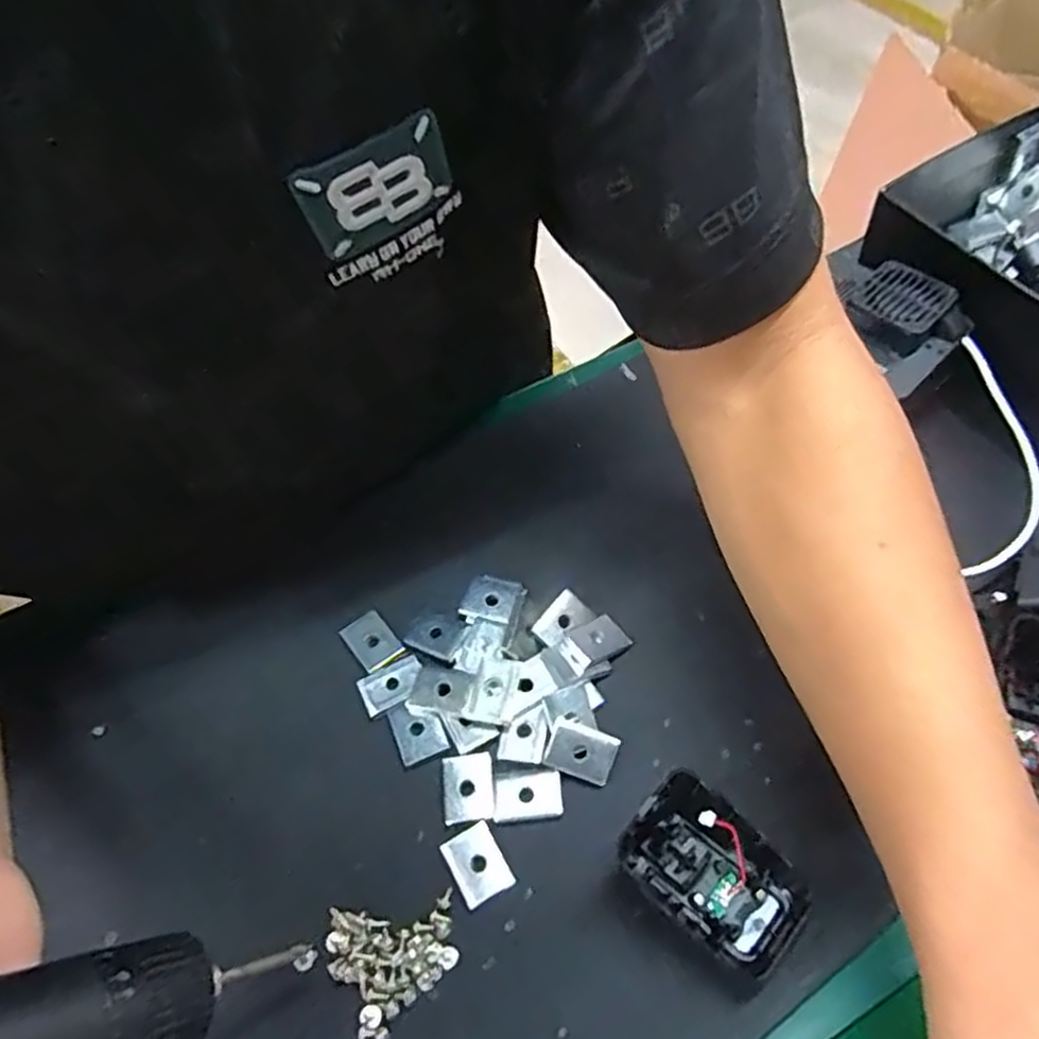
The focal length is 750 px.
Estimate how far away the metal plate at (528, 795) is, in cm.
30.8
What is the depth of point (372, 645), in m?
0.345
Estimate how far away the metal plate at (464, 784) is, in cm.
31.1
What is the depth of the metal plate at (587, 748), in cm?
31.5
